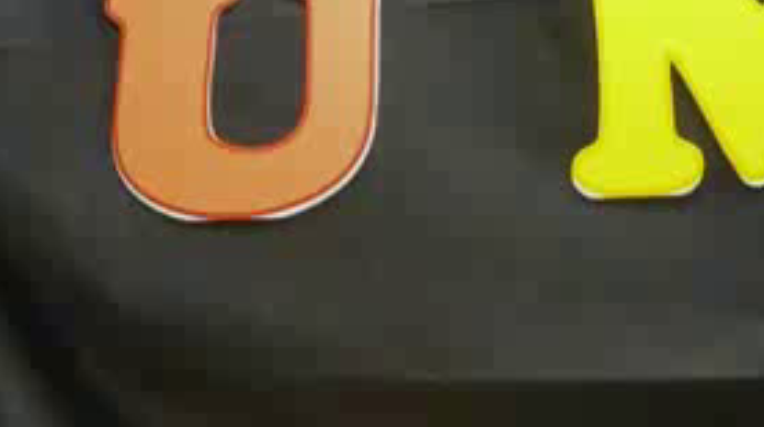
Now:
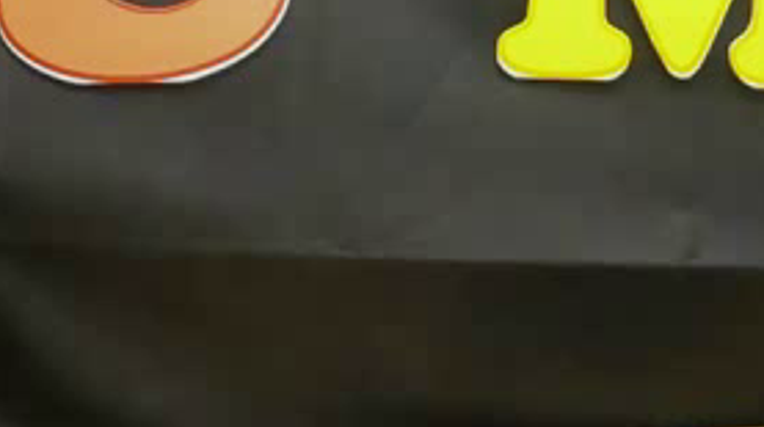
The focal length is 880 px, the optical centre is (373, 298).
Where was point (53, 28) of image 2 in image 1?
[166, 169]
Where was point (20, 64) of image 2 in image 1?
[138, 203]
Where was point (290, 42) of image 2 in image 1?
[378, 174]
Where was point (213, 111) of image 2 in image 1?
[313, 243]
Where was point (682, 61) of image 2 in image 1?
[756, 169]
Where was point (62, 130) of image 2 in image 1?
[178, 264]
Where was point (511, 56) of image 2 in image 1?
[586, 177]
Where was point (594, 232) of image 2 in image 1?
[676, 345]
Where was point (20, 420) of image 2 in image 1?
out of view
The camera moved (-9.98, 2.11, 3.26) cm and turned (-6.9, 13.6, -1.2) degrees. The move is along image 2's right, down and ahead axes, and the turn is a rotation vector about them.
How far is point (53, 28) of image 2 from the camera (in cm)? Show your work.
Same point in image 1: (166, 169)
Lens distortion: too large to triangulate
Depth ≈ 67.3 cm
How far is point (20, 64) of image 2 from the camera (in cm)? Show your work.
Same point in image 1: (138, 203)
Lens distortion: too large to triangulate
Depth ≈ 67.8 cm
